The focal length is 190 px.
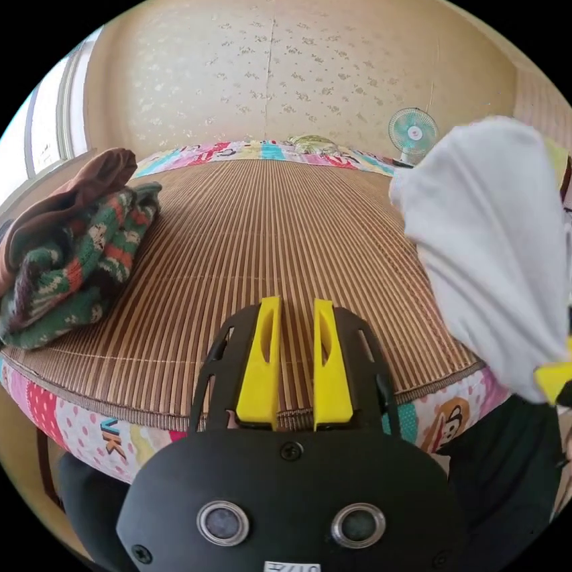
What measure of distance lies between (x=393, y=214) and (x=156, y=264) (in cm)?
48.8

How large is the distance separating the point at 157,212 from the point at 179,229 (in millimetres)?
93

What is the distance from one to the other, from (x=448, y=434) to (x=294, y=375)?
0.552 ft

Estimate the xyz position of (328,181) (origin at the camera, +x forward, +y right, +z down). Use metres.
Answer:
(0.537, 0.128, -0.330)

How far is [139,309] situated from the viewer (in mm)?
169

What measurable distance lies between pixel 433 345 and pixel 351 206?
341mm

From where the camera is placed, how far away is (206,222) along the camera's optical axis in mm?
302

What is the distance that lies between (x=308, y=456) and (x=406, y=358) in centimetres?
15.4

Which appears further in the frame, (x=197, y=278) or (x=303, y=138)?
(x=303, y=138)

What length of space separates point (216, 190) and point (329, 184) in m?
0.32

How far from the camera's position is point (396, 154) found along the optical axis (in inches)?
51.23

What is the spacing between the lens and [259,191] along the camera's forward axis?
1.382ft

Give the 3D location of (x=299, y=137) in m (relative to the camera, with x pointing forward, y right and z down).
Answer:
(1.166, 0.077, -1.109)

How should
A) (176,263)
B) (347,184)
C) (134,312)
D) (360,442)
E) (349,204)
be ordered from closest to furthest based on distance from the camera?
1. (360,442)
2. (134,312)
3. (176,263)
4. (349,204)
5. (347,184)

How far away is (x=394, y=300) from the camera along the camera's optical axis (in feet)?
0.66

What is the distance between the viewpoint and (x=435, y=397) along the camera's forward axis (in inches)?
4.72

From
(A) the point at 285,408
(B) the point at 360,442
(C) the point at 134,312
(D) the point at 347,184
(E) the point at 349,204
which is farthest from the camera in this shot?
(D) the point at 347,184

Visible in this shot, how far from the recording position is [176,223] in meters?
0.30

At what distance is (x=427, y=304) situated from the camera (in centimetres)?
19.8

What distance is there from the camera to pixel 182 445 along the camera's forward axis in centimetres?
4.1

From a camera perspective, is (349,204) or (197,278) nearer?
(197,278)

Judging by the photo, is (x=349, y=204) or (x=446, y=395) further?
(x=349, y=204)

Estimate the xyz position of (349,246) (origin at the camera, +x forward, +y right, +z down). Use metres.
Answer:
(0.273, 0.094, -0.061)
